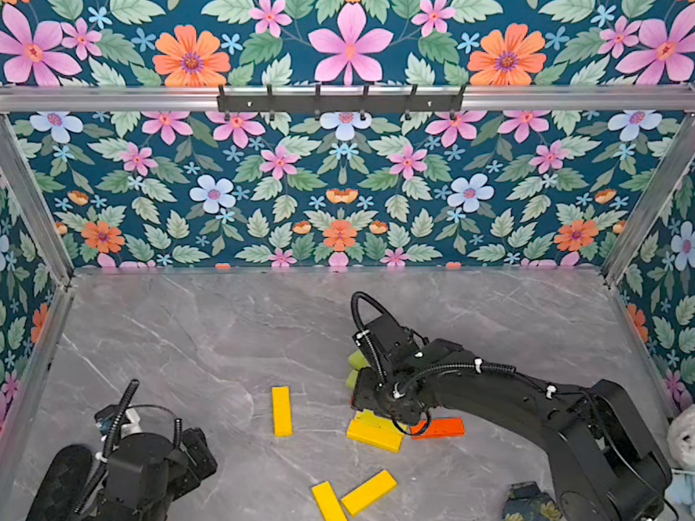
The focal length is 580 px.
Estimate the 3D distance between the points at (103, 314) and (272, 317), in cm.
34.2
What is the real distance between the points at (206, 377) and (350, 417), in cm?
27.9
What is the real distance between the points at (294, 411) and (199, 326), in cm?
27.7
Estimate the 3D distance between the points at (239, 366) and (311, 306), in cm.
19.9
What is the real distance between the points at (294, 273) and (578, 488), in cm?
81.6
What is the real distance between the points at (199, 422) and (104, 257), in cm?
46.4
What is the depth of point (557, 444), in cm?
51.7
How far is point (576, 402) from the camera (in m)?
0.554
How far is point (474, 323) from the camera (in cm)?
114.5
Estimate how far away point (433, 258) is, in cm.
124.7
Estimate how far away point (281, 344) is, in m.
1.108
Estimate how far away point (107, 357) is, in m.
1.091
